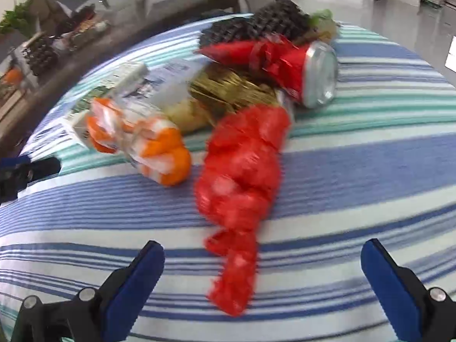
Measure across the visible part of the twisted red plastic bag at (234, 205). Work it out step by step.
Actual size ≈ 4.1 cm
Edges: (195, 196), (267, 214)
Size in the image = √((267 - 195)² + (214 - 196)²) = 74 px
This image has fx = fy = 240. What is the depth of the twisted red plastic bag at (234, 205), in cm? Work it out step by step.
Distance = focal length · actual size / size in the image = 240 · 4.1 / 74 = 13.3 cm
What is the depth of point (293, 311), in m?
0.112
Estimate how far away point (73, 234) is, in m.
0.151
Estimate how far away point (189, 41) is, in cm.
35.3
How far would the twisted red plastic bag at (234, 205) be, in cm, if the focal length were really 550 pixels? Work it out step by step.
Distance = focal length · actual size / size in the image = 550 · 4.1 / 74 = 30.5 cm
